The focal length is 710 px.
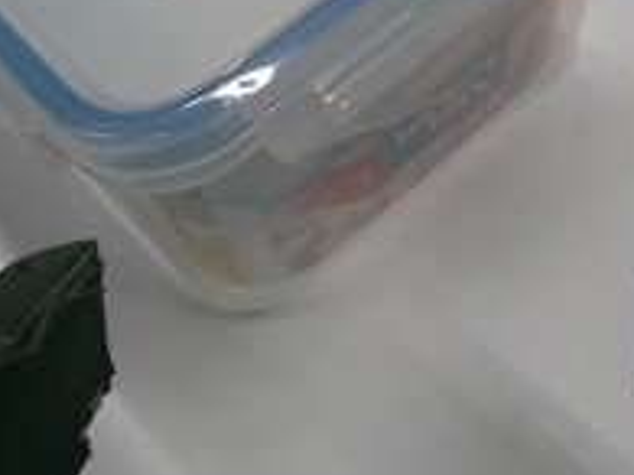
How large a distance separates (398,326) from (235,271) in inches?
1.44

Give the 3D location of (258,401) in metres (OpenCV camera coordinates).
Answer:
(-0.012, 0.034, 0.147)

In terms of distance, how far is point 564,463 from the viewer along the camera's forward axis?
0.433 ft

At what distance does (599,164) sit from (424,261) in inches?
1.85

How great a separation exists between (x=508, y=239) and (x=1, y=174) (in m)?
0.132

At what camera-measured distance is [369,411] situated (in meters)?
0.142

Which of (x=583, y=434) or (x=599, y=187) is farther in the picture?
(x=599, y=187)

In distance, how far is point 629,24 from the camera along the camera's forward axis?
0.180 meters

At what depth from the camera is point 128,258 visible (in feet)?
0.555

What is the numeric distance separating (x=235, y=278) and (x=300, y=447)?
3.8 cm

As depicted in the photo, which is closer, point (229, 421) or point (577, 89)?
point (229, 421)

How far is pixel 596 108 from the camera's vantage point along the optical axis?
0.169 meters

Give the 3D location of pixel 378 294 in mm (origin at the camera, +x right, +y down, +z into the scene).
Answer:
(13, 12, 155)

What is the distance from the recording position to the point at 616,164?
0.528ft

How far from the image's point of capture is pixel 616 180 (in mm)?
159

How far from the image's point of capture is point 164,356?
155mm

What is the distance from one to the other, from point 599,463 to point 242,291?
0.080m

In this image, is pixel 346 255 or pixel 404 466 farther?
pixel 346 255

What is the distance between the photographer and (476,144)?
170mm

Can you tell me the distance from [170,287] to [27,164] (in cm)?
5.9

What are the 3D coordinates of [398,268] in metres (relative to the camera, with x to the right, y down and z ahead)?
(0.018, 0.007, 0.157)
